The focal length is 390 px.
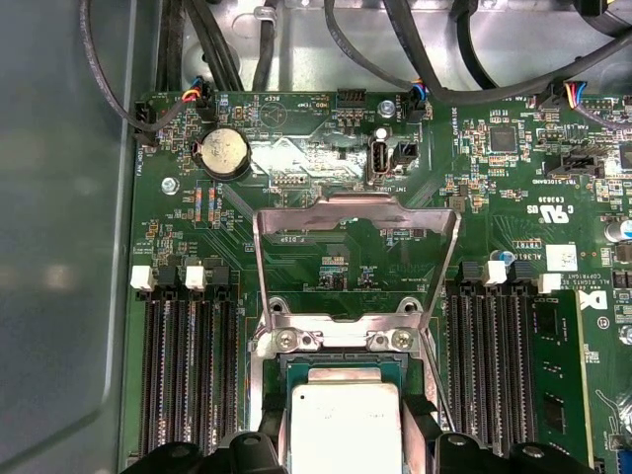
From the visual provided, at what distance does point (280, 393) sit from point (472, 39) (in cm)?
18.9

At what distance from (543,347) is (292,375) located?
0.097 meters

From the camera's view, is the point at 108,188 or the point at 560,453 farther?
the point at 108,188

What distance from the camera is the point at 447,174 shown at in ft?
0.561

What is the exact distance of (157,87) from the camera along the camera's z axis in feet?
0.615

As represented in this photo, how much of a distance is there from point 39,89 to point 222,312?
0.097 meters

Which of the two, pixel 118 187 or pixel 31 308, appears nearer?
pixel 31 308

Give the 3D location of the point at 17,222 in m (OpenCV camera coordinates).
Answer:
(-0.082, -0.006, 0.106)

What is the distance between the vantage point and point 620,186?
0.171 m

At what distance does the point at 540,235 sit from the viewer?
16.8cm

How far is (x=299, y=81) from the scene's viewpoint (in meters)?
0.192

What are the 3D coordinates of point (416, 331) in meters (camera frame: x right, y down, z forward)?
(0.041, 0.036, 0.158)

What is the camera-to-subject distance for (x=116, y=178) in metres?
0.160

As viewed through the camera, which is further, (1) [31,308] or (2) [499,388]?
(2) [499,388]

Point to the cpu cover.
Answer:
[358,203]

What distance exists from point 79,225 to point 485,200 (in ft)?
0.526

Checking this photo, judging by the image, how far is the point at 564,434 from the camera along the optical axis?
0.447 feet

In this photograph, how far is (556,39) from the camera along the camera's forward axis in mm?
194
